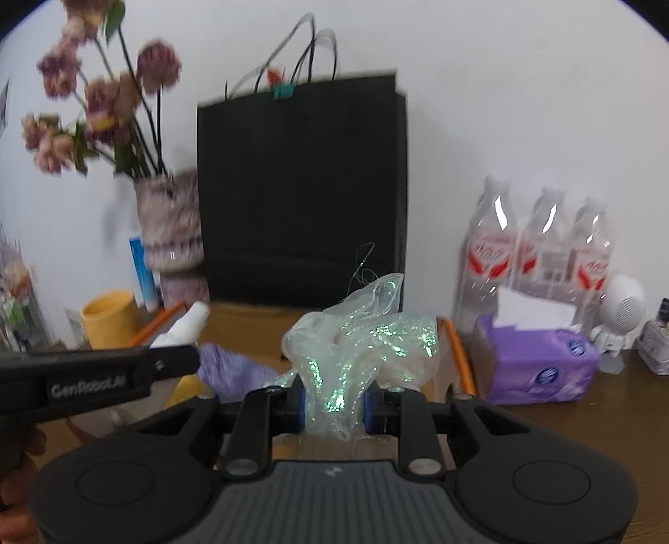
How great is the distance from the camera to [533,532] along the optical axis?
0.032m

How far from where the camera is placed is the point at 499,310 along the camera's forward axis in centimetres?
31.2

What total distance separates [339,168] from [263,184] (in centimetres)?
9.2

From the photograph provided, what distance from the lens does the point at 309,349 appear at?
0.438 ft

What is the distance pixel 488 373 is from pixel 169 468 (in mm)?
312

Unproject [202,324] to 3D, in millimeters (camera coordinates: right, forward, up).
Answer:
(-94, 207, -15)

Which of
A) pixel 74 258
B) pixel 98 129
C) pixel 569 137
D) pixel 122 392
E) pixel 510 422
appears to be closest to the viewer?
pixel 510 422

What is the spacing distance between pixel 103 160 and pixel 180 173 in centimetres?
41.8

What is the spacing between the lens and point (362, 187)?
291 mm

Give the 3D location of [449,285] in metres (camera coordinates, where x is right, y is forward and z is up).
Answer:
(0.167, 0.432, 0.025)

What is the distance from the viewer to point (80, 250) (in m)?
0.716

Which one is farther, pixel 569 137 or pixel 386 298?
pixel 569 137

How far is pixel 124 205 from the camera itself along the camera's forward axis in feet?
1.886

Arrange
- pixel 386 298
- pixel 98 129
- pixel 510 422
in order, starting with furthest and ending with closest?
pixel 98 129, pixel 386 298, pixel 510 422

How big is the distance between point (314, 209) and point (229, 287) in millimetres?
163

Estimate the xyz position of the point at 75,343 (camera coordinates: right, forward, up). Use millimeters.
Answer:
(-1123, 990, -178)

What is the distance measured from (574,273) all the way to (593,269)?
0.031 m

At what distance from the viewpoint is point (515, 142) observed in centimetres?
31.5

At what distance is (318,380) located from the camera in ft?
0.400

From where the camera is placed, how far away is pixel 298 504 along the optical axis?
0.152 feet

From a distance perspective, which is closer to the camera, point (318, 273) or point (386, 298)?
point (386, 298)

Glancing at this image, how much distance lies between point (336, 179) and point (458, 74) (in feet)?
0.766

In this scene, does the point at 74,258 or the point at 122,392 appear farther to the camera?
the point at 74,258
